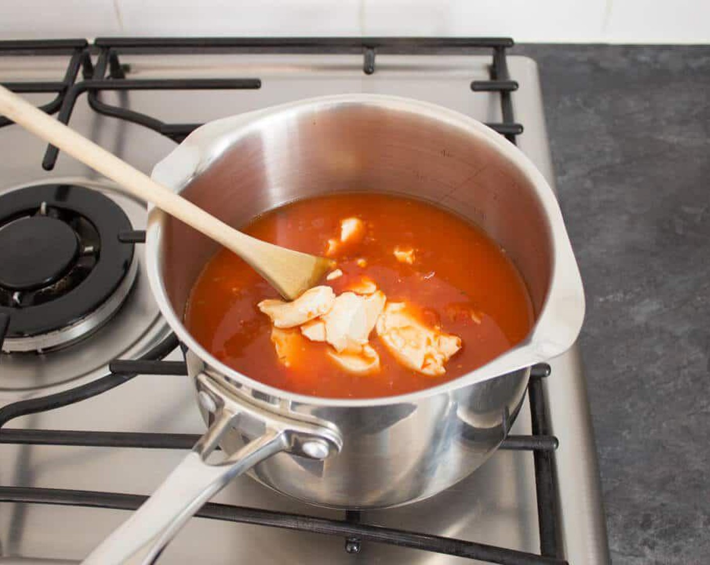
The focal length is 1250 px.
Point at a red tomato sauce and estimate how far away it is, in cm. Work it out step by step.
Pixel: (429, 283)
Opposite edges: (185, 312), (520, 281)
Apparent span = √((520 − 185)² + (312 − 281)²) = 336 px
Actual span ≈ 17.1 cm
Depth = focal length × actual span / apparent span = 1250 × 17.1 / 336 = 63.6 cm
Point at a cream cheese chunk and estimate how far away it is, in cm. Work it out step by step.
Pixel: (415, 340)
Opposite edges: (379, 316), (445, 361)
Apparent span = √((445 − 379)² + (361 − 316)²) = 80 px
Actual span ≈ 3.8 cm
Depth = focal length × actual span / apparent span = 1250 × 3.8 / 80 = 59.4 cm
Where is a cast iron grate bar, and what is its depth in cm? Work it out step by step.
Pixel: (304, 43)
Opposite edges: (94, 43), (511, 43)
Apparent span = 511 − 94 = 417 px
Actual span ≈ 25.5 cm
Depth = focal length × actual span / apparent span = 1250 × 25.5 / 417 = 76.4 cm
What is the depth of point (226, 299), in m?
0.633
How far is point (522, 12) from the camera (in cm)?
81.3
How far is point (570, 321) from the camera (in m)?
0.509
